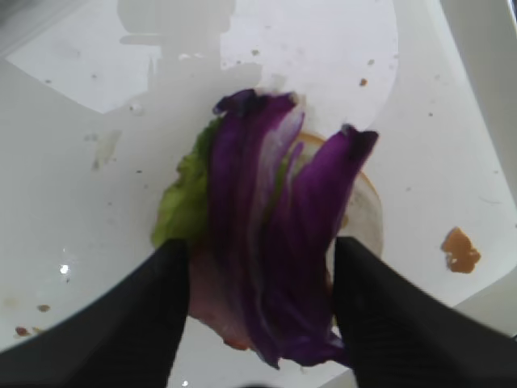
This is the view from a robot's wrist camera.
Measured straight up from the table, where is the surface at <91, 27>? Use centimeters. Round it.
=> 0 centimeters.
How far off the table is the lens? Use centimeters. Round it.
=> 15 centimeters.
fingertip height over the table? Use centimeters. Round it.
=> 5 centimeters.
